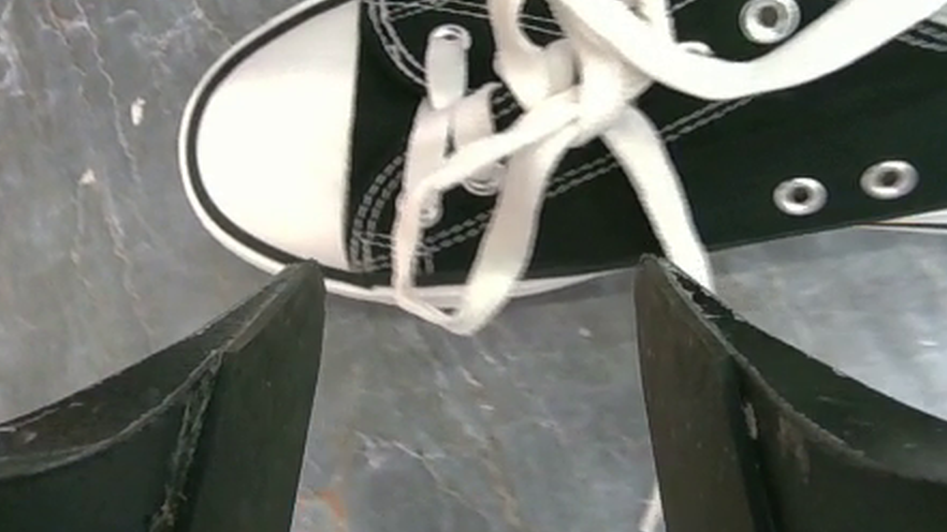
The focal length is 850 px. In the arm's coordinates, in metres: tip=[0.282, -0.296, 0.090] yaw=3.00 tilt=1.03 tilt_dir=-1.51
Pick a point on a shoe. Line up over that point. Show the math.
Shoe: at (484, 136)
Going straight down, the gripper lands at: (516, 280)
Offset right in the image ≈ -0.007 m
Offset up in the image ≈ 0.030 m
Image right, in the arm's axes = (cos(yaw), sin(yaw)) = (cos(3.00), sin(3.00)) = (-0.990, 0.141)
Image up, in the arm's axes = (-sin(yaw), cos(yaw)) = (-0.141, -0.990)
Move = offset right * image right + offset up * image up = -0.007 * (-0.990, 0.141) + 0.030 * (-0.141, -0.990) = (0.003, -0.031) m
Target = tip + move = (0.282, -0.296) + (0.003, -0.031) = (0.285, -0.327) m
Distance to move = sqrt(0.003^2 + (-0.031)^2) = 0.031 m
Lined up to begin with (within 0.02 m)? 0.031 >= 0.02, so no
